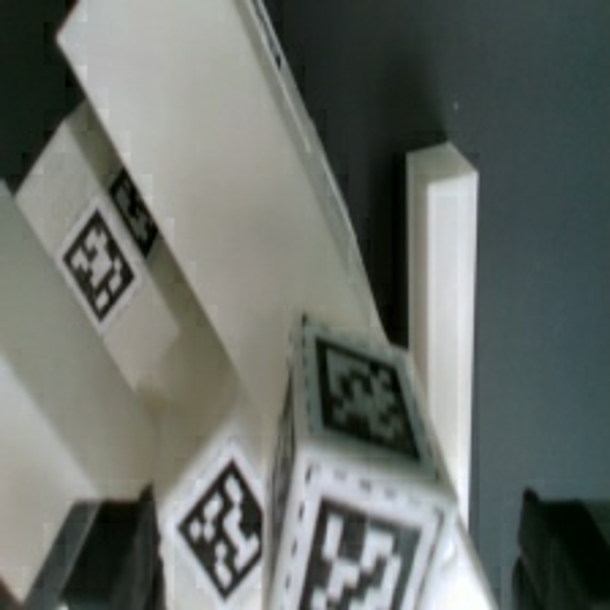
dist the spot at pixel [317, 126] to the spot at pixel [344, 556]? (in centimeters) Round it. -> Going straight from the spot at pixel [317, 126] to the spot at pixel [344, 556] covers 13 centimetres.
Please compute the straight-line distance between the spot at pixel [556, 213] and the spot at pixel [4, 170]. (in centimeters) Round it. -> A string stretched from the spot at pixel [556, 213] to the spot at pixel [4, 170] would measure 26 centimetres.
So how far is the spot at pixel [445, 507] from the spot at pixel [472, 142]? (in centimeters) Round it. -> The vector from the spot at pixel [445, 507] to the spot at pixel [472, 142] has a length of 15 centimetres.
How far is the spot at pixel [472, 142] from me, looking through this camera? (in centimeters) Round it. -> The range from the camera to the spot at pixel [472, 142] is 20 centimetres.
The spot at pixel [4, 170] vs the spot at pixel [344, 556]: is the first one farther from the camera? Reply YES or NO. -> YES.
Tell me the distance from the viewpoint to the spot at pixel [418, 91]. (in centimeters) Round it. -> Seen from the camera, the spot at pixel [418, 91] lies at a depth of 19 centimetres.
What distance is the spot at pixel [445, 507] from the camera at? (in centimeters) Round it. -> Relative to the camera, the spot at pixel [445, 507] sits at a depth of 8 centimetres.
